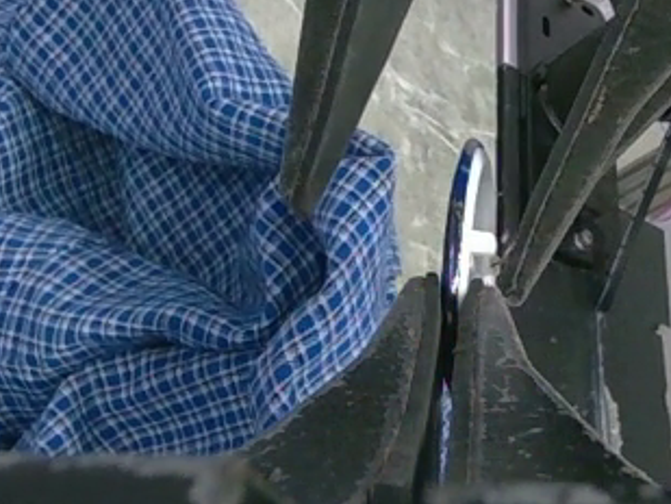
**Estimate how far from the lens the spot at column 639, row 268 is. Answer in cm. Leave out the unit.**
53.4

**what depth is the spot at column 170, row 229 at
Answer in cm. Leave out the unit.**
33.3

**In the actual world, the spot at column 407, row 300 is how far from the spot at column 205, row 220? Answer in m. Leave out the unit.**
0.198

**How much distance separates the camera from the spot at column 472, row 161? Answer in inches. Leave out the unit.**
6.1

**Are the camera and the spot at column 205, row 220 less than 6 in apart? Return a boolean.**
False

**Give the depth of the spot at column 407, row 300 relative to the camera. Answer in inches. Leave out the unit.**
5.1

